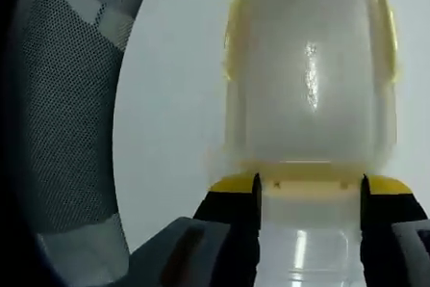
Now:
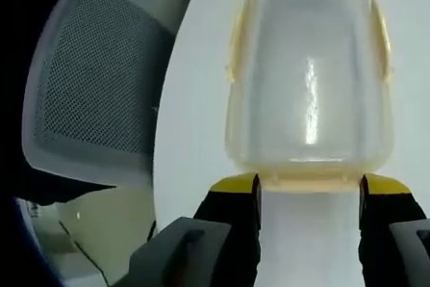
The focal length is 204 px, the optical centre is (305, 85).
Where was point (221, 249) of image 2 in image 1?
on the gripper
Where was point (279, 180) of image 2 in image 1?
moved
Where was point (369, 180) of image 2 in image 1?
on the gripper
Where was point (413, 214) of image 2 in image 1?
on the gripper
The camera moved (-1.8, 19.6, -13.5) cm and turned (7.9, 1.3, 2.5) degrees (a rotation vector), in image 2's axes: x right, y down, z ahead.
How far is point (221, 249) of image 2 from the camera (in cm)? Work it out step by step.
Same point in image 1: it moves with the camera, so can't triangulate
Estimated depth ≈ 4.4 cm
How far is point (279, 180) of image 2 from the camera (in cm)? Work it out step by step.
Same point in image 1: it moved, so can't triangulate
Estimated depth ≈ 11.1 cm
